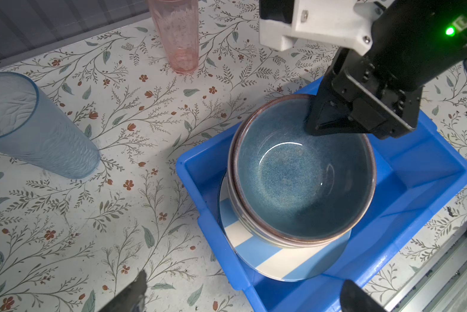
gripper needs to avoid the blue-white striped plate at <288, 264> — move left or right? left
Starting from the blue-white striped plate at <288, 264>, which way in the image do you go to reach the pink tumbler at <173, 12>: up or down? up
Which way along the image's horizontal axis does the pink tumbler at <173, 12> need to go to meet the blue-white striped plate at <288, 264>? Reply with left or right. right
